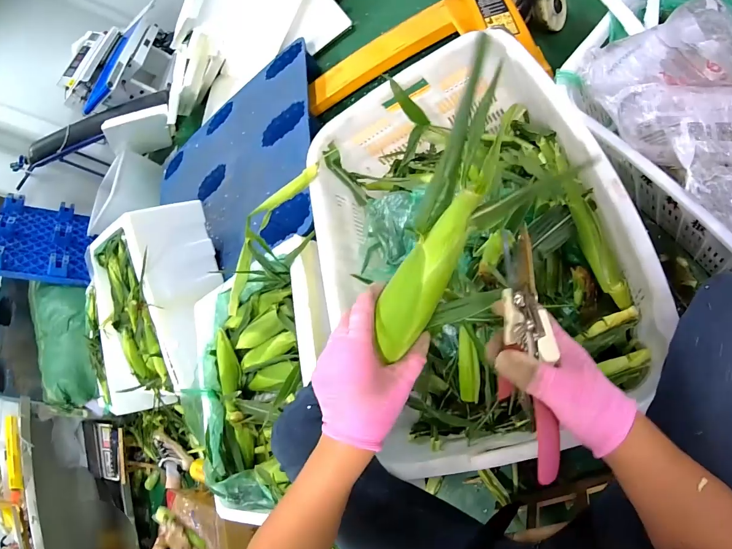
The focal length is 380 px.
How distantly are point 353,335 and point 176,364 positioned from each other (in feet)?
3.132

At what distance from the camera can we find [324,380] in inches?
13.55

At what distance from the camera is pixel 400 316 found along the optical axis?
331 millimetres

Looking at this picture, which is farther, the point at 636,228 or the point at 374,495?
the point at 374,495

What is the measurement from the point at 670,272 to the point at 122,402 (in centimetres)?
185.0

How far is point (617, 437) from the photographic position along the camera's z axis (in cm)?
21.9

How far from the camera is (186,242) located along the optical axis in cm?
113.3

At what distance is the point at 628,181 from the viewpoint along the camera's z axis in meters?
0.567

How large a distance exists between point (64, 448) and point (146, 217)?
1.925m

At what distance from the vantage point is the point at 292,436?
49.5cm

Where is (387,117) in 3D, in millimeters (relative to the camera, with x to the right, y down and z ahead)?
(48, -336, 757)

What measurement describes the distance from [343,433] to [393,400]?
55 mm

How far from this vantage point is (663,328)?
323mm

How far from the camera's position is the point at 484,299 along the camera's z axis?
1.156 ft

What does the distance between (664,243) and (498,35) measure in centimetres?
52.1

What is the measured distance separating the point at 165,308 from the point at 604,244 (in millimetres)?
1128

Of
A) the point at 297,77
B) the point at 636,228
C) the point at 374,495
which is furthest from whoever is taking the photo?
the point at 297,77

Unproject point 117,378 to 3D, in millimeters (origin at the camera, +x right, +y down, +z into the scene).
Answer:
(-1008, 415, 1247)

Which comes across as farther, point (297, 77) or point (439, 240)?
point (297, 77)

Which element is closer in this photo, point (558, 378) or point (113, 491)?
point (558, 378)

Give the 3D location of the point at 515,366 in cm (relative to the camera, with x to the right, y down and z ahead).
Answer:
(10.6, 6.4, 24.7)

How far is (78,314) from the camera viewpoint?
1658mm

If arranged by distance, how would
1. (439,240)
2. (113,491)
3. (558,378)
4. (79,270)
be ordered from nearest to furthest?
(558,378)
(439,240)
(113,491)
(79,270)
